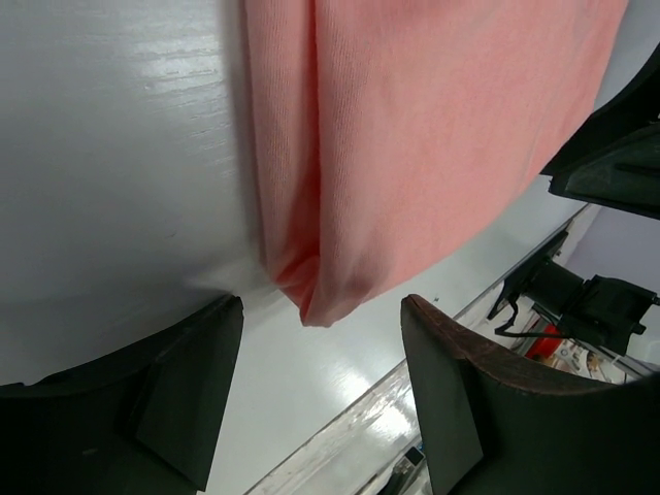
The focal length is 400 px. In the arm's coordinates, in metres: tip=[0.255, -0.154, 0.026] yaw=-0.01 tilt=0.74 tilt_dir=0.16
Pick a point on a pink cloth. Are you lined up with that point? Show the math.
Pink cloth: at (408, 116)
Spot straight below the gripper: (317, 297)
Error right in the picture ~ 0.033 m
Error up in the picture ~ 0.061 m
Picture right, in the arm's axes = (cos(yaw), sin(yaw)) = (cos(-0.01), sin(-0.01)) = (1.000, -0.010)
Picture up, in the arm's axes = (-sin(yaw), cos(yaw)) = (0.010, 1.000)
Move = error right * picture right + error up * picture up = 0.033 * (1.000, -0.010) + 0.061 * (0.010, 1.000) = (0.034, 0.061) m
Goal = tip + move = (0.255, -0.154) + (0.034, 0.061) = (0.289, -0.093) m
Length of the move = sqrt(0.034**2 + 0.061**2) = 0.070 m
Lined up (within 0.02 m)? 0.070 >= 0.02, so no
